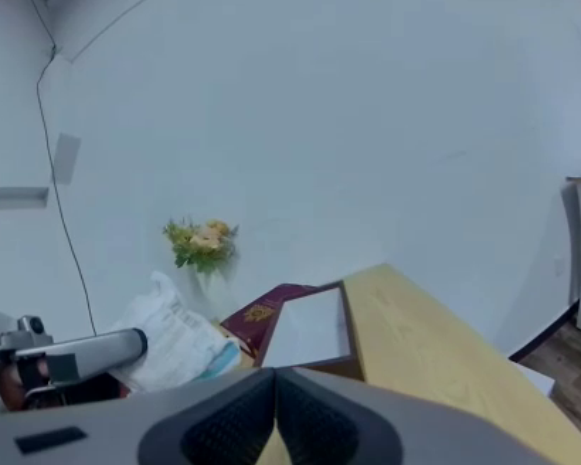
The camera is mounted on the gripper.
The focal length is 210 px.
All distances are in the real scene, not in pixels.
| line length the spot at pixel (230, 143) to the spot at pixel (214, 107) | 13.6cm |
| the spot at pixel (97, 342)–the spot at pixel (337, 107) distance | 68.9cm |
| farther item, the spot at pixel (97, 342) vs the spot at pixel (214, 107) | The spot at pixel (214, 107) |
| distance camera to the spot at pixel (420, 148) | 55.9cm |
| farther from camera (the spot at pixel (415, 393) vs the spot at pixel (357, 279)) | The spot at pixel (357, 279) |
